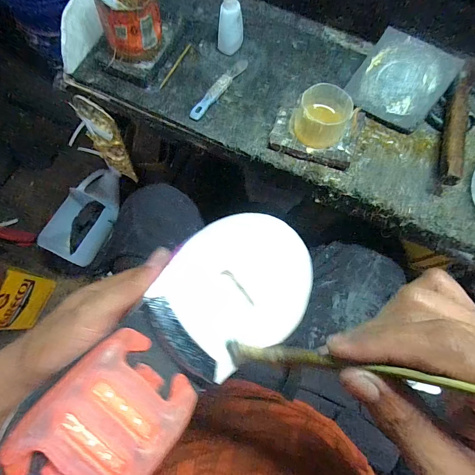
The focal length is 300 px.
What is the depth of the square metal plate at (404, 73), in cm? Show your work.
Edges: (433, 45), (379, 121)
Actual size parallel to the image plane ≈ 13.3 cm
Size in pixels = √((433 - 379)² + (121 - 45)²) = 93 px
Distance from the camera = focal length · actual size / size in pixels = 300 · 13.3 / 93 = 42.9 cm
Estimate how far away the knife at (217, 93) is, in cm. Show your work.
Edges: (245, 59), (190, 118)
Actual size parallel to the image plane ≈ 12.2 cm
Size in pixels = √((245 - 190)² + (118 - 59)²) = 81 px
Distance from the camera = focal length · actual size / size in pixels = 300 · 12.2 / 81 = 45.2 cm
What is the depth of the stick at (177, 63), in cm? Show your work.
Edges: (190, 44), (159, 88)
Actual size parallel to the image plane ≈ 8.5 cm
Size in pixels = √((190 - 159)² + (88 - 44)²) = 54 px
Distance from the camera = focal length · actual size / size in pixels = 300 · 8.5 / 54 = 47.2 cm
